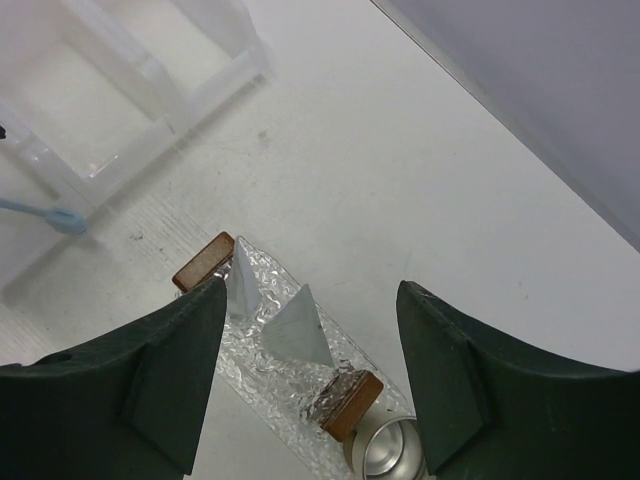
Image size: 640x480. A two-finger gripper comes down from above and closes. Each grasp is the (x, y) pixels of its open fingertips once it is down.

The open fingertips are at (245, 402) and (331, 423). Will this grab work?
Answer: No

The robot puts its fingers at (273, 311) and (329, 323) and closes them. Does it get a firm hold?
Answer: Yes

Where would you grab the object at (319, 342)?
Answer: [[260, 348], [343, 312]]

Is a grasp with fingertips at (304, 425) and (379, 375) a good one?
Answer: Yes

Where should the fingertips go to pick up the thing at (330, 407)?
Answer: [[307, 431], [378, 372]]

